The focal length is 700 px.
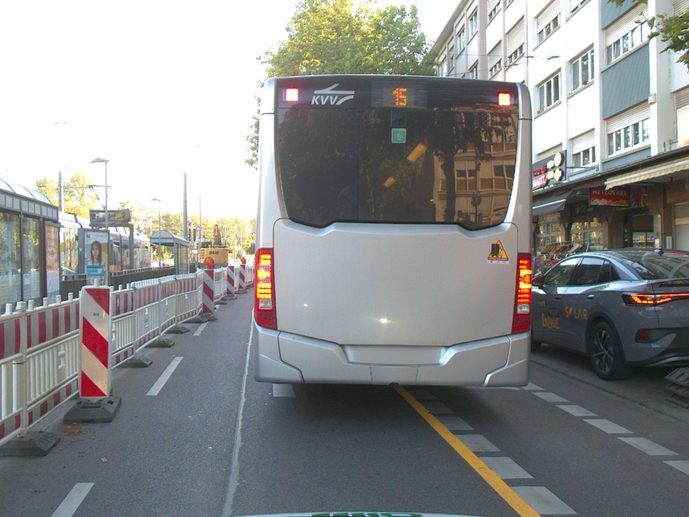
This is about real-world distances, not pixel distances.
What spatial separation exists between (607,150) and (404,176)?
18.8 meters

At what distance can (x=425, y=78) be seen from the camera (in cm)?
613

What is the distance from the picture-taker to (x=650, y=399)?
305 inches

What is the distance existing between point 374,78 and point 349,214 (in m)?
1.15

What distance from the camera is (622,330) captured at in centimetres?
851

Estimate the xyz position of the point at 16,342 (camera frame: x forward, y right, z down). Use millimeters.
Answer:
(5186, -2471, 600)

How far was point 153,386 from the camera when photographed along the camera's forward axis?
8.14 metres

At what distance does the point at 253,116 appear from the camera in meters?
47.1

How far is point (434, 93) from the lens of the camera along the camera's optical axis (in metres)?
6.15

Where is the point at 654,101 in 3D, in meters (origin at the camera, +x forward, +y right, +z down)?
(19.36, 8.56, -4.14)

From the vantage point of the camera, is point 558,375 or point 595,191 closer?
point 558,375

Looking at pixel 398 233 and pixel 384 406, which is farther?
pixel 384 406

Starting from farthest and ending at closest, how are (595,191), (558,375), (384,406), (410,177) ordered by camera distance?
(595,191) > (558,375) > (384,406) > (410,177)

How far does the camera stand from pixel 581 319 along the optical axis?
9.67 meters

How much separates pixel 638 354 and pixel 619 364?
1.13 feet

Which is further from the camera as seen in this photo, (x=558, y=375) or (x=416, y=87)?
(x=558, y=375)

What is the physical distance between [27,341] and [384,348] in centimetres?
295

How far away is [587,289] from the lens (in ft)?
31.5

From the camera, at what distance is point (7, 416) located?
5027mm

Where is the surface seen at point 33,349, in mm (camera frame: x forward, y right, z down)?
(5542, -2502, 697)

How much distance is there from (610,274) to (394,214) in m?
4.43

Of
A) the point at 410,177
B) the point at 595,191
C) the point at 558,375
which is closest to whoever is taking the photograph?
the point at 410,177

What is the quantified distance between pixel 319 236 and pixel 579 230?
2154cm
